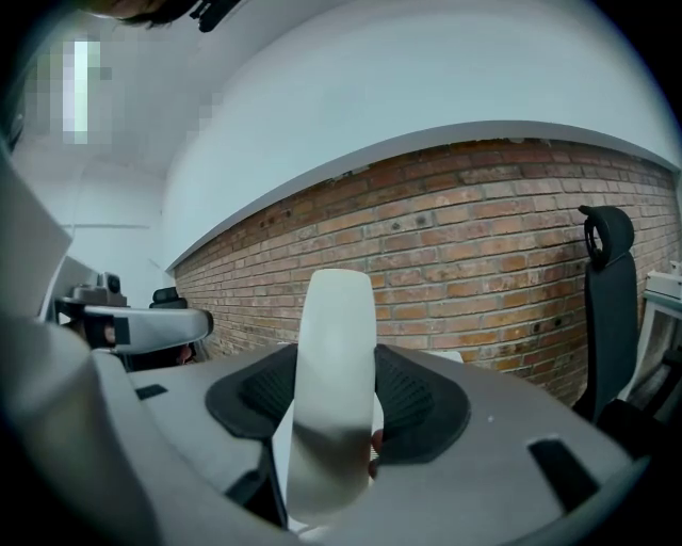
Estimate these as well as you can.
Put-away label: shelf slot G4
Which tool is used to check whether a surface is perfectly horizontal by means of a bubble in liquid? A spirit level is used to check that a surface is horizontal.
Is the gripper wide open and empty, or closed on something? The gripper is closed on a long, pale object.
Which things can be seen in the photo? Black chair, brick wall, white elongated object, gripper
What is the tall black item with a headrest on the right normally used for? It is normally used for sitting on.
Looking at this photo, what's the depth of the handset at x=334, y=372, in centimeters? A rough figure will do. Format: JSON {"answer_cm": 9}
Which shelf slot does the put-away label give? The label gives shelf slot G4.
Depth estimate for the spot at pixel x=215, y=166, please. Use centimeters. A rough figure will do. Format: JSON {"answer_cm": 76}
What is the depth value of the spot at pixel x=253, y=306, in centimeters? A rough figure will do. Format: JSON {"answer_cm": 86}
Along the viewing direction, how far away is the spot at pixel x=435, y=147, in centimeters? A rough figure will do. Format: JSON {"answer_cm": 42}
